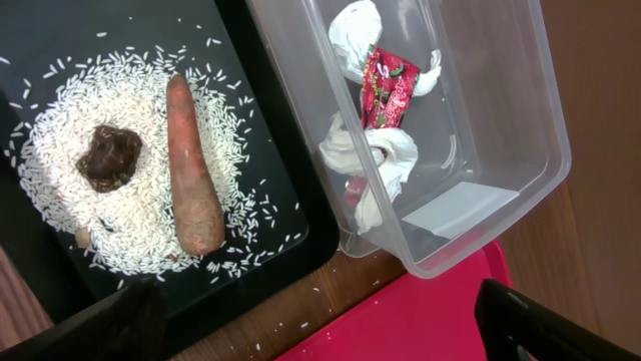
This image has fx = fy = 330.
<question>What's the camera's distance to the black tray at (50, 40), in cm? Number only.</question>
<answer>20.8</answer>
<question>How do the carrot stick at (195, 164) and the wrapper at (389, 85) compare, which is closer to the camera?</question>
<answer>carrot stick</answer>
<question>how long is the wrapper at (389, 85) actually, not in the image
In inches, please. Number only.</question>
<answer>2.6</answer>
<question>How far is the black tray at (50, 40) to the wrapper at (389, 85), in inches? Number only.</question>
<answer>9.6</answer>
